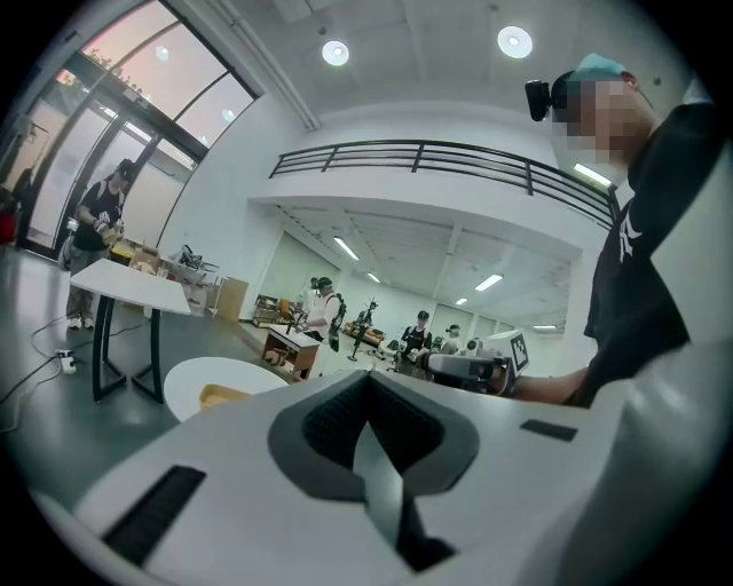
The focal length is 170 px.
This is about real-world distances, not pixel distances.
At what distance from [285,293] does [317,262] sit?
4.965ft

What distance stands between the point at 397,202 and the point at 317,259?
4.302 m

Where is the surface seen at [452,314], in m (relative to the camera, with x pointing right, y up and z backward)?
(2.841, -0.801, -5.372)

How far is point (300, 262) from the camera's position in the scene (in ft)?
16.643

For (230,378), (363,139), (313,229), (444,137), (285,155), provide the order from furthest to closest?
(313,229) → (285,155) → (363,139) → (444,137) → (230,378)

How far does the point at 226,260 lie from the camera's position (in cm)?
295.5

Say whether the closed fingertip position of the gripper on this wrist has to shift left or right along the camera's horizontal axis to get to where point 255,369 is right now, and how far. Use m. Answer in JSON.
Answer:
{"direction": "left", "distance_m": 0.535}

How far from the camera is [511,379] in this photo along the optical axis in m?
0.198

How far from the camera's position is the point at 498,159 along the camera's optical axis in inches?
66.34

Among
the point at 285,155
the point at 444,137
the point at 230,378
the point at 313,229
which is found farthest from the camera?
the point at 313,229

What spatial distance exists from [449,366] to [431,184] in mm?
2102

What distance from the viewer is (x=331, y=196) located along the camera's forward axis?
214.6cm

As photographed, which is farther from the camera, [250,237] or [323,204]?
[250,237]

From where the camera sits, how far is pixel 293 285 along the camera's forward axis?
5079 millimetres

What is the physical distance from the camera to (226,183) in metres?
2.430

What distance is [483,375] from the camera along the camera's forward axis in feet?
0.630

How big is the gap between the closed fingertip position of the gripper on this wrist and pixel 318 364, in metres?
3.587

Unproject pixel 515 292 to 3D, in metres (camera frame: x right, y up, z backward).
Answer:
(3.517, -0.055, -3.360)

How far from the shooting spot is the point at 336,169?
2.506 meters

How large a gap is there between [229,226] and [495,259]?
5061mm

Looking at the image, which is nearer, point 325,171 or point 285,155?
point 325,171

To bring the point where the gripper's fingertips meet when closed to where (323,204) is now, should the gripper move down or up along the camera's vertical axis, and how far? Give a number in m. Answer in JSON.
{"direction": "up", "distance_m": 1.362}

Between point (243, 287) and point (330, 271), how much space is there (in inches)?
109.88

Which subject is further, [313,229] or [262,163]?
[313,229]

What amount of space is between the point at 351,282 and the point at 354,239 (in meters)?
2.073

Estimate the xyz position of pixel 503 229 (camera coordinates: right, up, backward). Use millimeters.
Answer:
(1470, 658, -1532)

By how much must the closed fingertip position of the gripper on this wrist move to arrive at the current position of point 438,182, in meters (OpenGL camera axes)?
(0.798, 1.284, -1.597)
